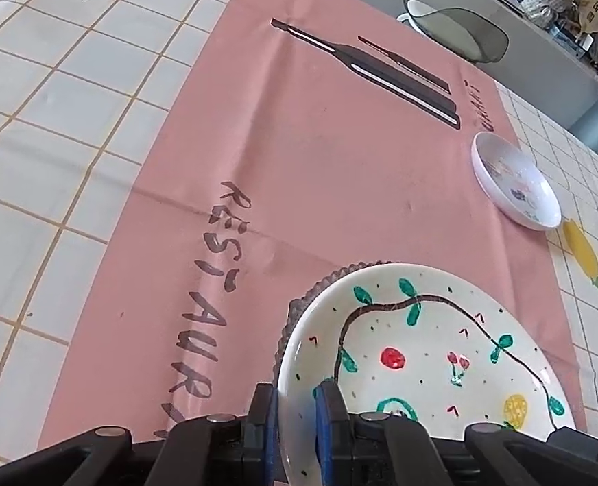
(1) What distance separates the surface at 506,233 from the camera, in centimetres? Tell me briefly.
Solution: 35.3 centimetres from the camera.
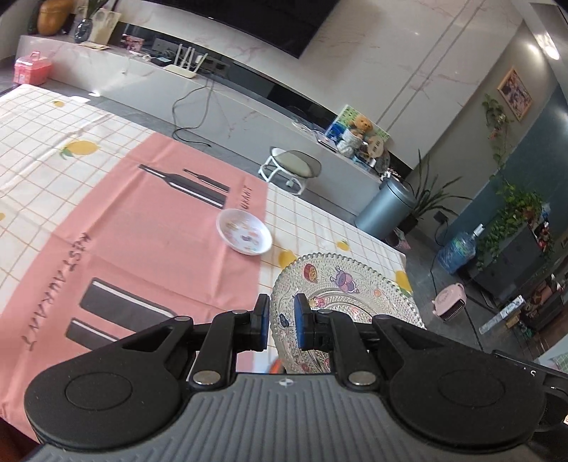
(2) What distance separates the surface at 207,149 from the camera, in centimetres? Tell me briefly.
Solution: 143.1 centimetres from the camera.
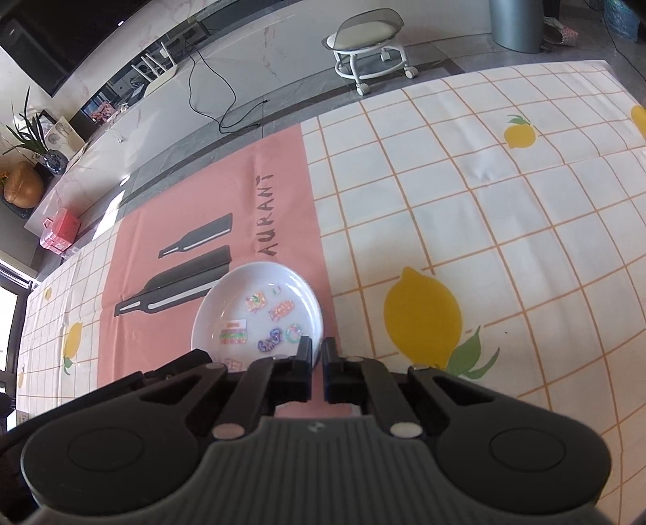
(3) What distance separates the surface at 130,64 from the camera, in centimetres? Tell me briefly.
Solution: 102.9 centimetres from the camera.
